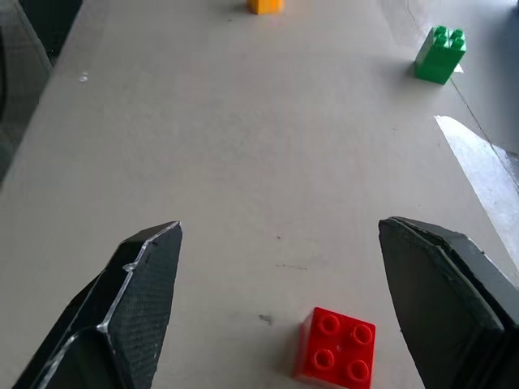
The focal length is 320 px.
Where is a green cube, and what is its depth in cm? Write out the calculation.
Location: (443, 48)
Edge pixels: (427, 79), (453, 30)
Span in the image = sqrt((453 - 427)^2 + (79 - 30)^2) = 55 px
Actual span: about 5.1 cm
Depth = focal length * actual span / span in the image = 320 * 5.1 / 55 = 29.7 cm
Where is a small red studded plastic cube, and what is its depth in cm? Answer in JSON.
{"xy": [336, 352], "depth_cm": 14.9}
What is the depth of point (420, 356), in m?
0.076
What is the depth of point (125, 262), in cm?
7.1
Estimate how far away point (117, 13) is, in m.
0.346
